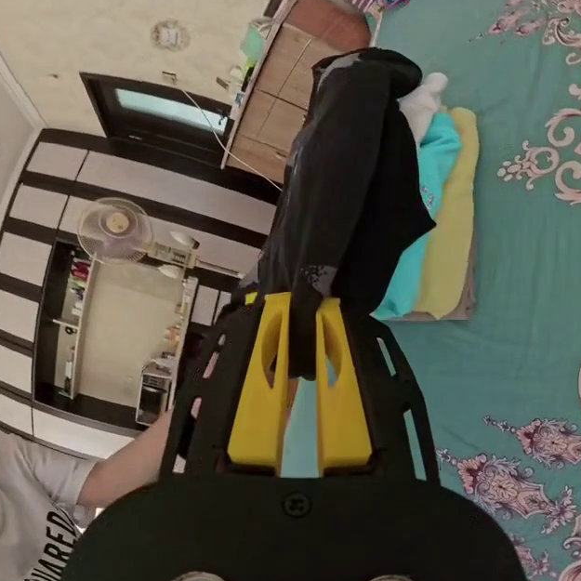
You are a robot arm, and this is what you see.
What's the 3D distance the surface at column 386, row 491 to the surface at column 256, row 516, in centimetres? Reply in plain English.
The real-world distance between the surface at column 386, row 491 and the surface at column 256, row 516 is approximately 2.8cm.
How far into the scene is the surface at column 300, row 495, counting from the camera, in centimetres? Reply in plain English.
From where the picture was taken, the surface at column 300, row 495 is about 4.4cm away.
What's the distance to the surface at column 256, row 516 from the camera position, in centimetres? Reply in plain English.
Seen from the camera, the surface at column 256, row 516 lies at a depth of 4.0cm.
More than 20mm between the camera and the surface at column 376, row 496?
yes
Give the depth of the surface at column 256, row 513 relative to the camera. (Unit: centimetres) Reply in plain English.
The surface at column 256, row 513 is at a depth of 4.1cm.
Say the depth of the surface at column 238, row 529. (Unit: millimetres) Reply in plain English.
The z-distance from the camera to the surface at column 238, row 529 is 38mm.
